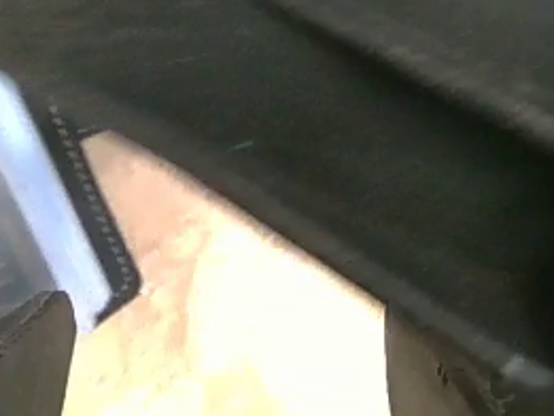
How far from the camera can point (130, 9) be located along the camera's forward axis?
3.65 inches

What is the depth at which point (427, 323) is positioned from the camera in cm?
8.6

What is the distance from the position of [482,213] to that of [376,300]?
15 mm

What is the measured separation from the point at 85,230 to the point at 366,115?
0.12 metres

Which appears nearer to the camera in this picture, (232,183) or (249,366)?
(232,183)

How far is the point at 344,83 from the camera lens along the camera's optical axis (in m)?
0.09

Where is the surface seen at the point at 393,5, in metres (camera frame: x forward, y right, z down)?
(0.086, 0.012, -0.021)

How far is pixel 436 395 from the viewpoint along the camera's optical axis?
4.23 inches

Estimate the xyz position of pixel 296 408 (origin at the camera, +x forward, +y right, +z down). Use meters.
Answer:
(0.264, 0.006, 0.063)

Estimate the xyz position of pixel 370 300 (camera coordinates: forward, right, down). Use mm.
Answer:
(89, 10, 10)

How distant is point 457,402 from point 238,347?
15.4 cm

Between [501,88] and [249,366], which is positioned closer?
[501,88]

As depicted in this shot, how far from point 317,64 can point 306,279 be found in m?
0.18

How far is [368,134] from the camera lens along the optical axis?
0.09 meters

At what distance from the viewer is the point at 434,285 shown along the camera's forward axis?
0.09 meters

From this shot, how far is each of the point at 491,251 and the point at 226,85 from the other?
0.03 metres

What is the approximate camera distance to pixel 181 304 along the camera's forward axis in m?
0.23

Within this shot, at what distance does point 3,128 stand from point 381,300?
0.12 metres

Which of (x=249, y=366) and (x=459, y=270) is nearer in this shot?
(x=459, y=270)

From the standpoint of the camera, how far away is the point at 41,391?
4.99 inches

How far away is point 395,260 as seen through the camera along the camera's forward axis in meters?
0.09
